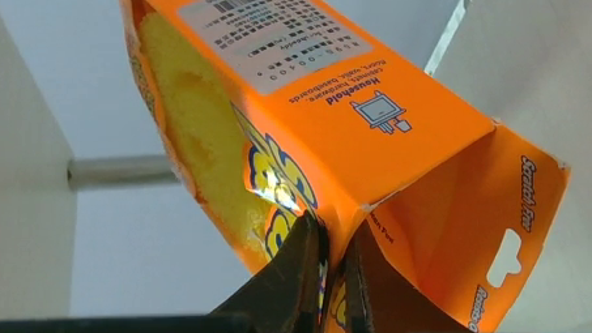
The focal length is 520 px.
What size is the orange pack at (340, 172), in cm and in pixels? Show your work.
Actual span ~ 15.2 cm
Edges: (124, 25), (518, 293)
Span in the image = sqrt((518 - 124)**2 + (293 - 25)**2) = 477 px
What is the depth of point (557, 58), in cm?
24.2
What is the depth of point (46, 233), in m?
0.325
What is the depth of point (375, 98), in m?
0.128
